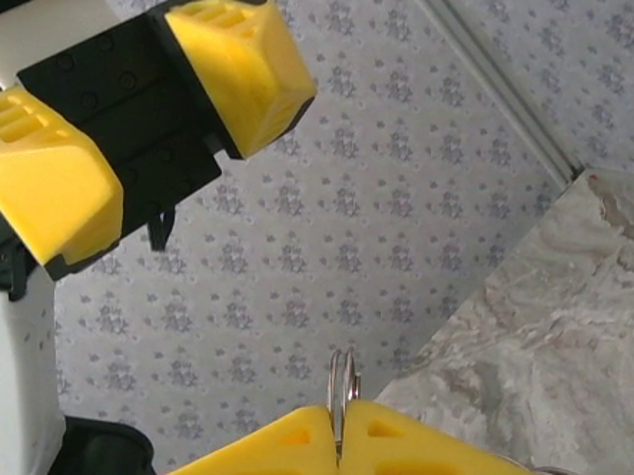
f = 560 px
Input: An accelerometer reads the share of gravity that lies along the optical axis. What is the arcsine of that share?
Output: 20°
